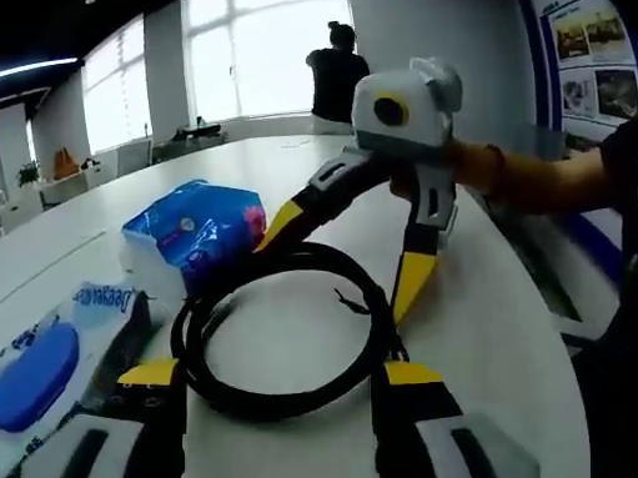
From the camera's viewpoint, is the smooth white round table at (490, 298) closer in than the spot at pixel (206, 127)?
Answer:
Yes.
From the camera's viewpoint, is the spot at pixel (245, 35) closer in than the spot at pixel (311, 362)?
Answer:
No.
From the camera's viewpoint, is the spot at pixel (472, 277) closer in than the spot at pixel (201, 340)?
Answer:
No.
